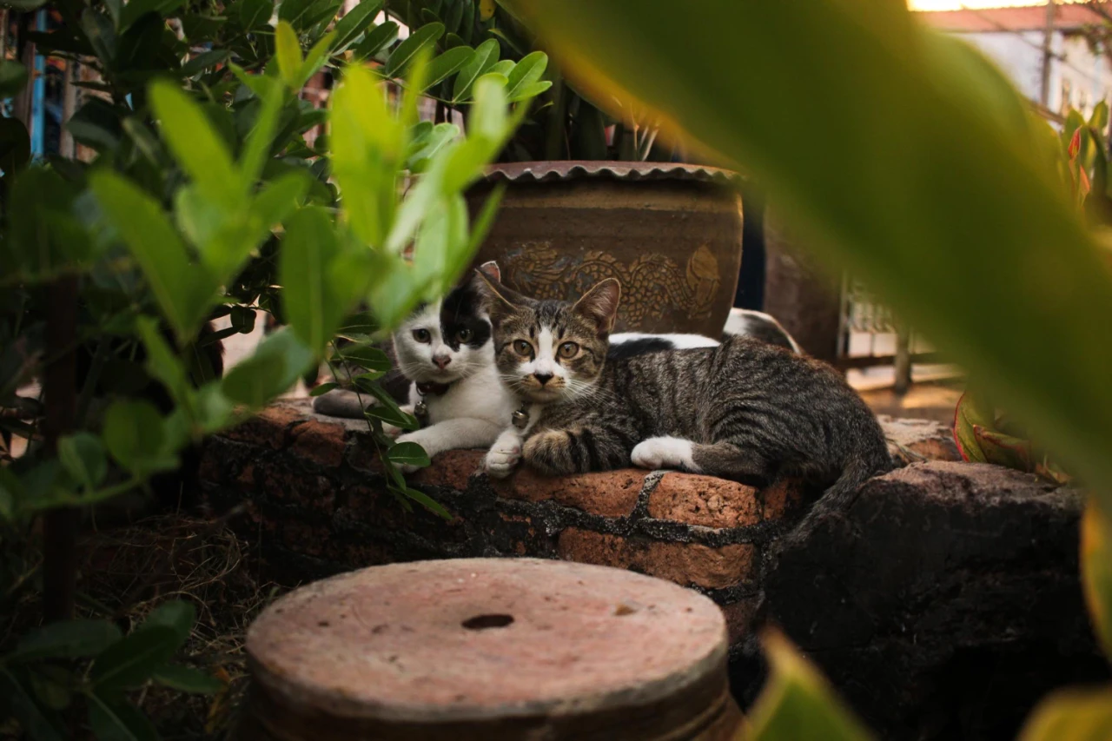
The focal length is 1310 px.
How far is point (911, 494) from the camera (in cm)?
108.4
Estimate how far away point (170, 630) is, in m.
0.775
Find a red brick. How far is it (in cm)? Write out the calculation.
Position in the image: (662, 557)
Opposite edges: (557, 545), (753, 567)
Apparent size = √((753 − 557)² + (567 − 545)²) = 197 px
Real size ≈ 17.5 cm
Distance = focal length × real size ÷ apparent size = 1310 × 17.5 ÷ 197 = 116.4 cm
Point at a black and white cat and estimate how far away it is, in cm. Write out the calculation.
Position in the image: (473, 373)
Opposite edges: (313, 403), (773, 320)
Apparent size = √((773 − 313)² + (403 − 320)²) = 467 px
Real size ≈ 50.2 cm
Distance = focal length × real size ÷ apparent size = 1310 × 50.2 ÷ 467 = 140.8 cm
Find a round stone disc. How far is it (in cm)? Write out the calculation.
Position in the image: (487, 652)
Opposite edges: (250, 656), (724, 649)
Apparent size = √((724 − 250)² + (656 − 649)²) = 474 px
Real size ≈ 29.4 cm
Distance = focal length × real size ÷ apparent size = 1310 × 29.4 ÷ 474 = 81.3 cm
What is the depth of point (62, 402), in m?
0.790
